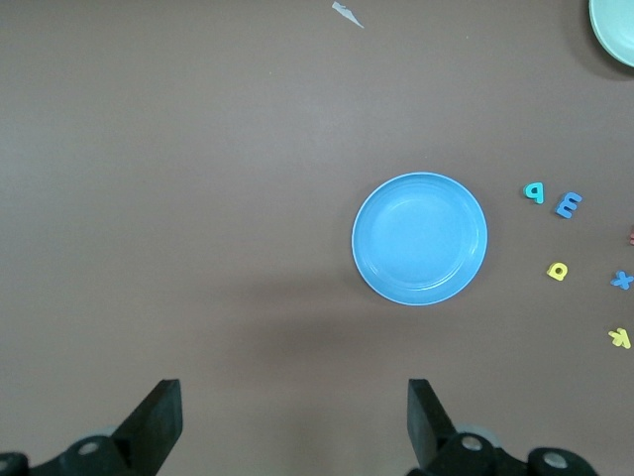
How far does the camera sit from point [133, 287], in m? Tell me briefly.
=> Along the camera's viewing axis, point [133, 287] is 0.601 m out.
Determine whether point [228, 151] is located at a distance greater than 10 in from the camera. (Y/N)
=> Y
